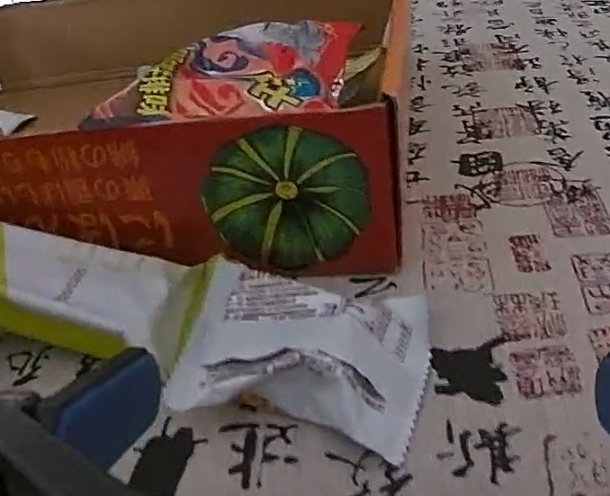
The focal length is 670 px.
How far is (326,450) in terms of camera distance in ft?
0.61

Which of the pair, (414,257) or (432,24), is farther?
(432,24)

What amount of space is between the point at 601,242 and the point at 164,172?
0.538 ft

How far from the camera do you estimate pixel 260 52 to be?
290 millimetres

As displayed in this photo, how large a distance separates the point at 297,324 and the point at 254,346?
0.01 metres

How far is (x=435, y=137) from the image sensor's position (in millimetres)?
324

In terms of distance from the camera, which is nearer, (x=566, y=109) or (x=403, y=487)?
(x=403, y=487)

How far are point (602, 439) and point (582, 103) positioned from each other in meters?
0.22

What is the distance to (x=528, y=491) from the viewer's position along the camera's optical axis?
16.3 centimetres

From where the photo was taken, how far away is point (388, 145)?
0.690 ft

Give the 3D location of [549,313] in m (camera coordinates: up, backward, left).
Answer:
(-0.023, -0.216, -0.082)

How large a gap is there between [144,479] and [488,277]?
0.14 metres

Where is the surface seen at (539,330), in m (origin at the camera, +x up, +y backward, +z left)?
(-0.028, -0.209, -0.076)

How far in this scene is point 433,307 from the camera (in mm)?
228

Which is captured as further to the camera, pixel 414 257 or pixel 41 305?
pixel 414 257

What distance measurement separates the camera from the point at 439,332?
8.58 inches

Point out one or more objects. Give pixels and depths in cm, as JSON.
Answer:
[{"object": "box", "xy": [91, 178], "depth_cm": 23.3}, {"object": "crumpled white wrapper", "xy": [307, 345], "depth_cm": 19.4}]

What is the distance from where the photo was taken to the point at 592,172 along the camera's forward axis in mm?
279
